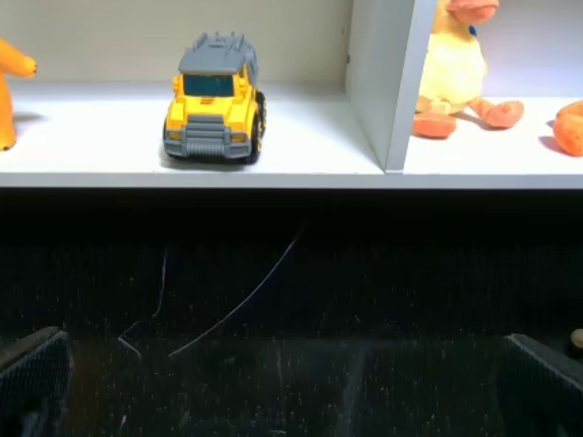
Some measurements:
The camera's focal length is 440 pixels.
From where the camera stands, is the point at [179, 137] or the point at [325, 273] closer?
the point at [179, 137]
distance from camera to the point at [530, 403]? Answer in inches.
3.5 inches
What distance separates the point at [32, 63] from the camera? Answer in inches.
12.2 inches
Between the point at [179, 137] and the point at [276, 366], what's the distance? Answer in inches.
6.2 inches
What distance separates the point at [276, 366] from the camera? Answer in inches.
11.0 inches
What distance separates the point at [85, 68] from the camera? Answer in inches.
17.2 inches
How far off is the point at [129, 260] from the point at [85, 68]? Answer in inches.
8.6 inches
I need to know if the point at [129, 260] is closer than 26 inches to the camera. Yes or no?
yes
